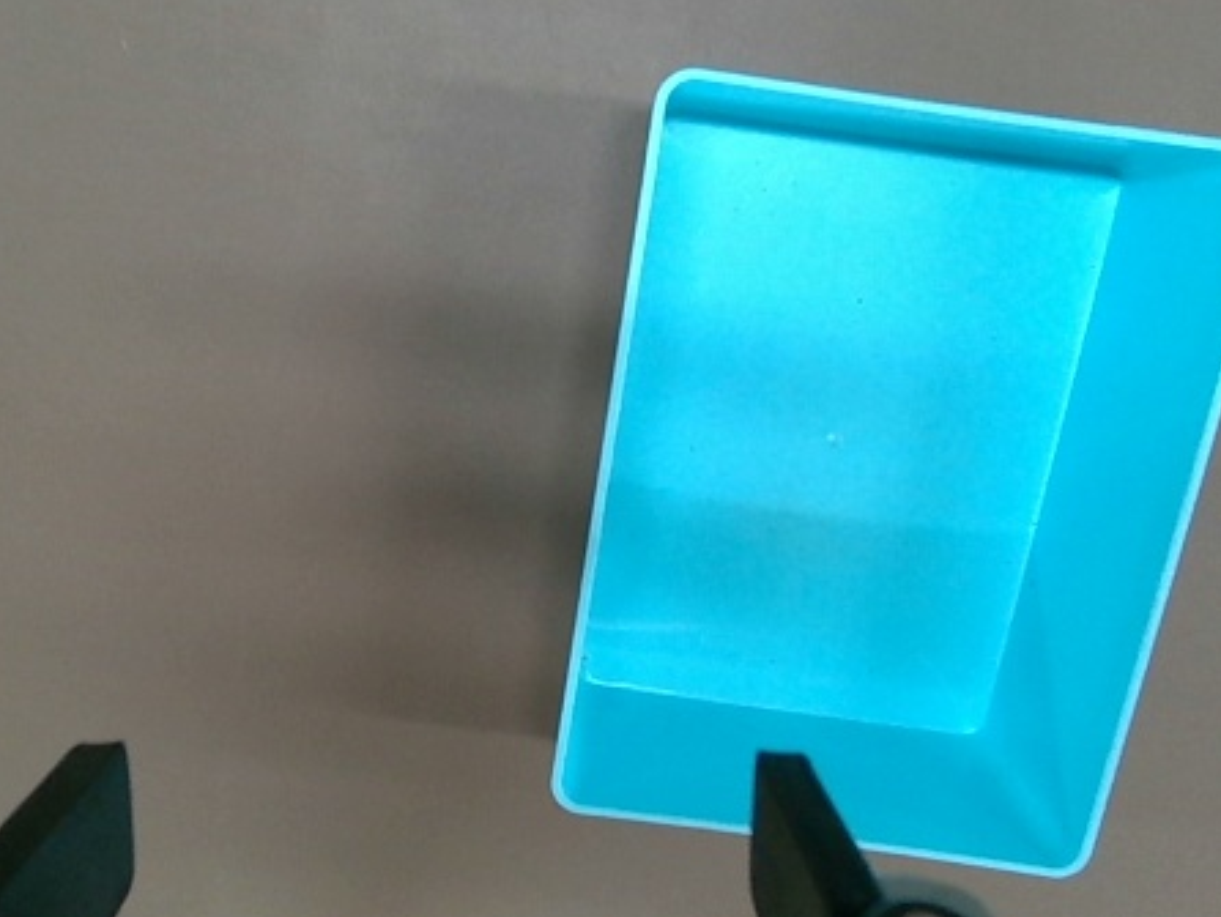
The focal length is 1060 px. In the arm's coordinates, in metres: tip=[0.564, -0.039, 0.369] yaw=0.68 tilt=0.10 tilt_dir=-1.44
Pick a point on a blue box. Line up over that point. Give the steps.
Blue box: pixel (932, 335)
Where the gripper would land: (529, 366)
Gap right in the picture ≈ 0.198 m
Gap up in the picture ≈ 0.015 m
Picture right, in the arm's axes = (cos(yaw), sin(yaw)) = (cos(0.68), sin(0.68)) = (0.778, 0.629)
Picture up, in the arm's axes = (-sin(yaw), cos(yaw)) = (-0.629, 0.778)
Move = gap right × picture right + gap up × picture up = 0.198 × (0.778, 0.629) + 0.015 × (-0.629, 0.778) = (0.145, 0.136) m
Goal = tip + move = (0.564, -0.039) + (0.145, 0.136) = (0.709, 0.097) m
Length of the move = √(0.145² + 0.136²) = 0.199 m
Lined up before the move (within 0.02 m)? 0.199 ≥ 0.02, so no
